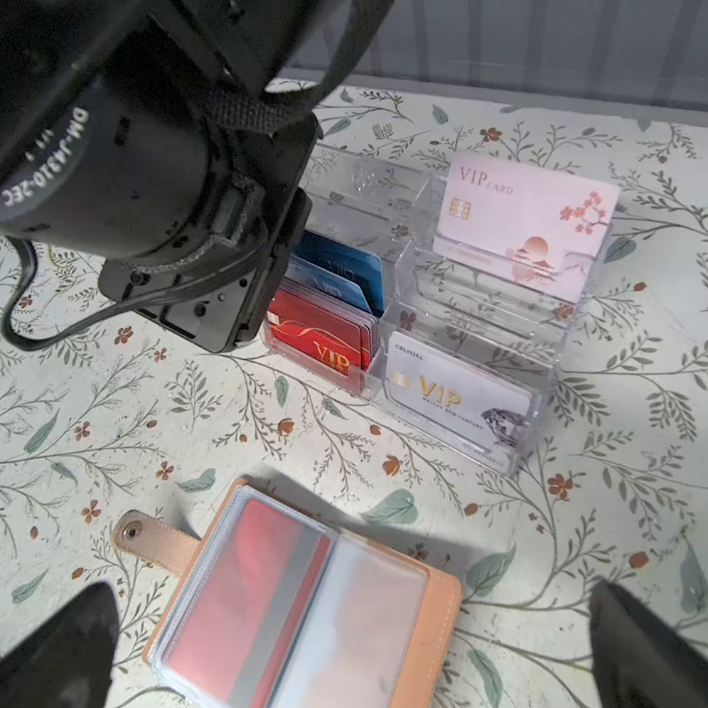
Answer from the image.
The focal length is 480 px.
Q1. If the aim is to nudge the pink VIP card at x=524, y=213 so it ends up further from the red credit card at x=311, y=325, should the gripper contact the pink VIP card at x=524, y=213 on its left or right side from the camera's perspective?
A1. left

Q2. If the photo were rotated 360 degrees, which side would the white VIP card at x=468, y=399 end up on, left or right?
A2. right

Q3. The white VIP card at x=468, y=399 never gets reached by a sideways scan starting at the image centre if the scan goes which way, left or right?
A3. left

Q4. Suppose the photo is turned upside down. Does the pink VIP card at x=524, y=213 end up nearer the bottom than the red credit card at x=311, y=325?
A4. yes

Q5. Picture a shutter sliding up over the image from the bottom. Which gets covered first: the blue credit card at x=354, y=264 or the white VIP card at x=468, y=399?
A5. the white VIP card

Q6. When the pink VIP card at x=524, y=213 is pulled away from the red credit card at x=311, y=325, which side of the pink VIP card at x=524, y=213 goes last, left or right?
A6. left

